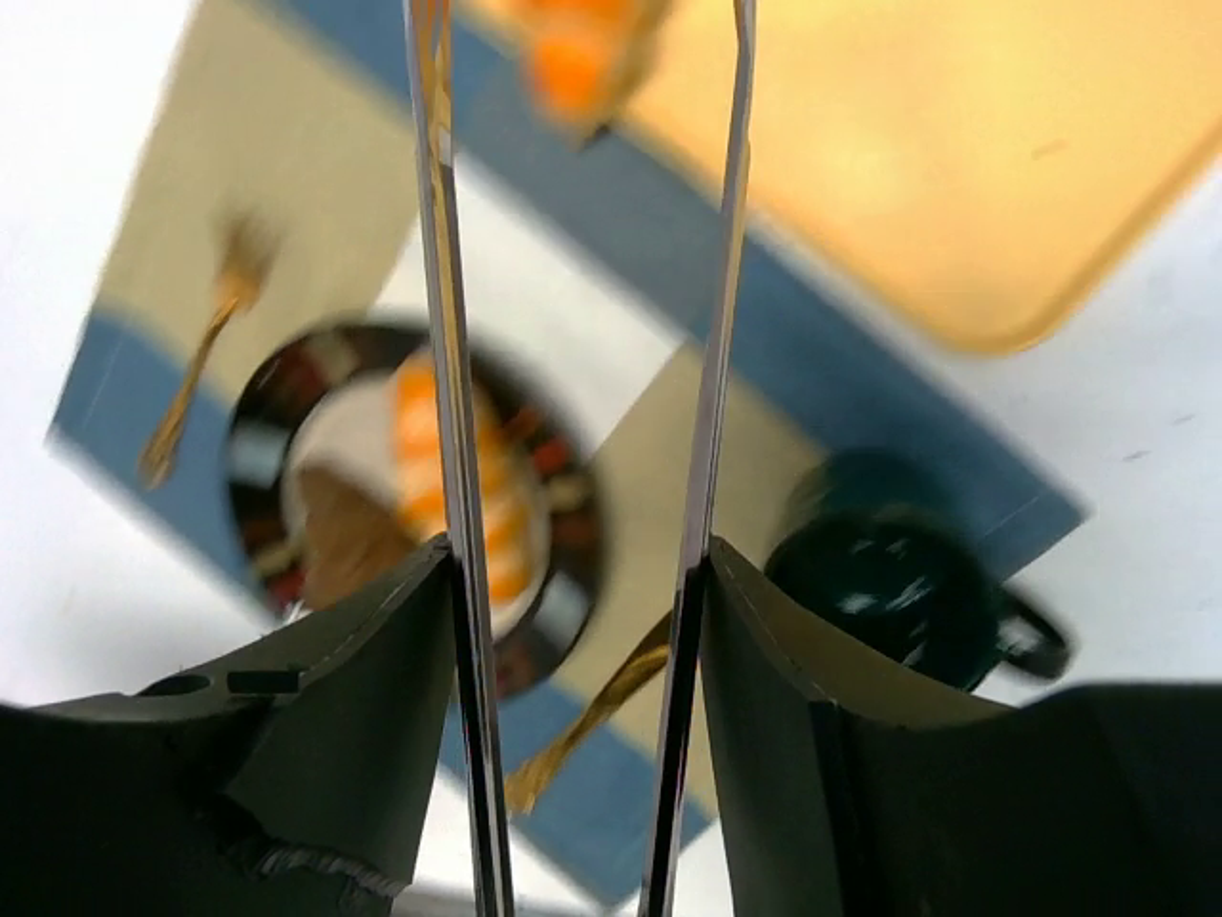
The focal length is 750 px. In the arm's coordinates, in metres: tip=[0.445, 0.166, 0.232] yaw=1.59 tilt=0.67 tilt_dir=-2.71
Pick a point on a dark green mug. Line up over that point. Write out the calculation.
Dark green mug: at (871, 554)
Going straight down, the gripper lands at: (738, 384)
Offset right in the image ≈ 0.062 m
Offset up in the image ≈ -0.044 m
Image right, in the arm's axes = (cos(yaw), sin(yaw)) = (cos(1.59), sin(1.59)) = (-0.019, 1.000)
Image up, in the arm's axes = (-sin(yaw), cos(yaw)) = (-1.000, -0.019)
Move = offset right × image right + offset up × image up = 0.062 × (-0.019, 1.000) + (-0.044) × (-1.000, -0.019) = (0.043, 0.063) m
New position = tip + move = (0.445, 0.166) + (0.043, 0.063) = (0.488, 0.229) m
Distance to move = √(0.043² + 0.063²) = 0.076 m
Lined up already (within 0.02 m)? 0.076 ≥ 0.02, so no
